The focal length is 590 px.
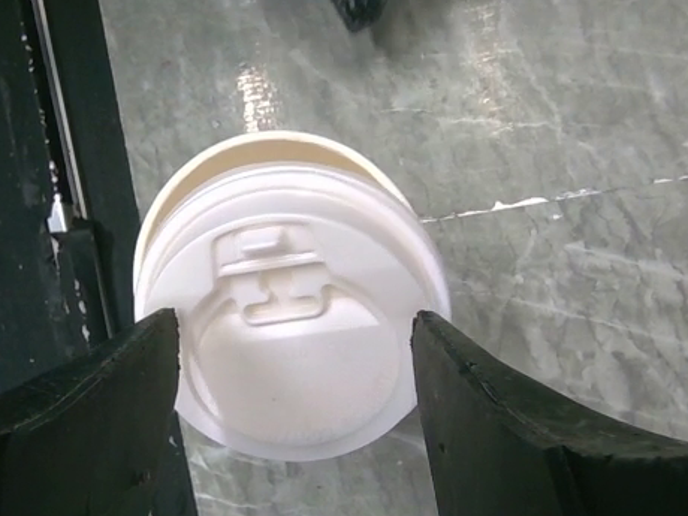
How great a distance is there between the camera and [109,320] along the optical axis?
0.970ft

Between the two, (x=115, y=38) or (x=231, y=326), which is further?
(x=115, y=38)

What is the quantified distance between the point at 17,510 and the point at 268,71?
236mm

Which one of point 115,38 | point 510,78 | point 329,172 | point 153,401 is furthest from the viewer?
point 115,38

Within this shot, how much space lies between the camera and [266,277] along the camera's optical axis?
0.478 feet

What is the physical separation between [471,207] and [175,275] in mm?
159

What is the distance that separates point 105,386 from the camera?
96 millimetres

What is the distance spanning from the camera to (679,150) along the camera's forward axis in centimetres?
25.3

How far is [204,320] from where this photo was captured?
0.492 ft

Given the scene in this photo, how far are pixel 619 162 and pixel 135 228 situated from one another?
0.744 ft

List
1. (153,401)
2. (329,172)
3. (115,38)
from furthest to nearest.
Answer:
(115,38), (329,172), (153,401)

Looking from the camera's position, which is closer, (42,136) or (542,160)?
(542,160)

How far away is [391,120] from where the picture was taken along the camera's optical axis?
0.267 metres

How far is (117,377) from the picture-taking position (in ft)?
0.333

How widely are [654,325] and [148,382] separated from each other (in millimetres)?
226

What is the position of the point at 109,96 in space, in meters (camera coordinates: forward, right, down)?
(0.285, -0.117, -0.080)

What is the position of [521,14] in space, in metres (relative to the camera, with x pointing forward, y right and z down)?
(0.256, 0.076, -0.105)

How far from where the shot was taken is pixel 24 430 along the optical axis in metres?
0.074

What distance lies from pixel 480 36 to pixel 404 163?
0.064m

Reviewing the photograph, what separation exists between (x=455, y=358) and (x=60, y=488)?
0.068m

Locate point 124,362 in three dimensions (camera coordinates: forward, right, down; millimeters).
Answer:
(106, -40, 19)

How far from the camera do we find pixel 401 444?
282mm

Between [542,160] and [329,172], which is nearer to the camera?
[329,172]
